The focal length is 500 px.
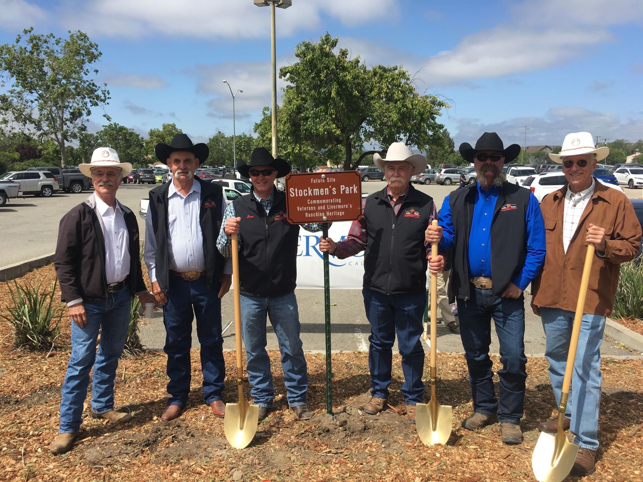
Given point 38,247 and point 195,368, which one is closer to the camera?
point 195,368

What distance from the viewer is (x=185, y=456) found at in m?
3.49

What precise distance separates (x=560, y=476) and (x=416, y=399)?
117 cm

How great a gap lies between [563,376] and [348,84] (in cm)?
1295

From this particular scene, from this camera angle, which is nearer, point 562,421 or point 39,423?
point 562,421

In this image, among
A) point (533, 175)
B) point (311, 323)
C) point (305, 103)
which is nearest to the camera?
point (311, 323)

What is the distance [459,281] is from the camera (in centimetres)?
368

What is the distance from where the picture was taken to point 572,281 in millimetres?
3363

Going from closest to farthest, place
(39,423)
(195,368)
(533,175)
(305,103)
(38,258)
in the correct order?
(39,423)
(195,368)
(38,258)
(305,103)
(533,175)

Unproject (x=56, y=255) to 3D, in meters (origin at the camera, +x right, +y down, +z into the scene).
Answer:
(-1.88, 0.11, 3.53)

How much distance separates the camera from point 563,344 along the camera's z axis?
349 cm

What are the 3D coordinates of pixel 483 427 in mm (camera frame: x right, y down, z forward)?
(1255, 1444, 3850)

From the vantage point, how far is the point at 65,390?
11.9 ft

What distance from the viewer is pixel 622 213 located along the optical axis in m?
3.29

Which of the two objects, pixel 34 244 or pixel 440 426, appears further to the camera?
pixel 34 244

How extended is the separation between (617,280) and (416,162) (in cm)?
163

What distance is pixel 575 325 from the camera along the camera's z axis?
3219 mm

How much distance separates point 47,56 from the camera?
3944 centimetres

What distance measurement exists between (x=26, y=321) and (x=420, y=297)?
4.08 metres

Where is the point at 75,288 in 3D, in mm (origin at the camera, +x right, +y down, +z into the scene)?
(-1741, 338, 3523)

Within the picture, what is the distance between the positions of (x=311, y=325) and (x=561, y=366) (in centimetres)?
369

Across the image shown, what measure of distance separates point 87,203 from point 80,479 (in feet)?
6.17

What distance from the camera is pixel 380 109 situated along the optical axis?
608 inches
